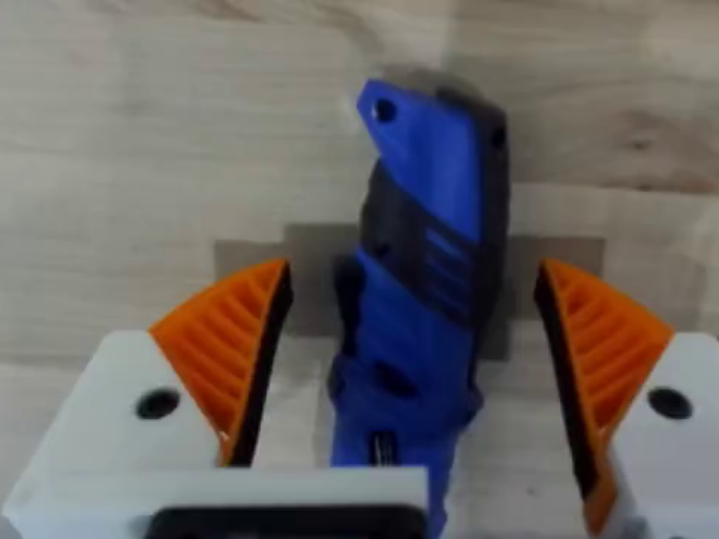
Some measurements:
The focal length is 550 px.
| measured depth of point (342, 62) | 18.1 cm |
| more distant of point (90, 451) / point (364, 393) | Point (364, 393) |
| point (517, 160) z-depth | 18.8 cm |
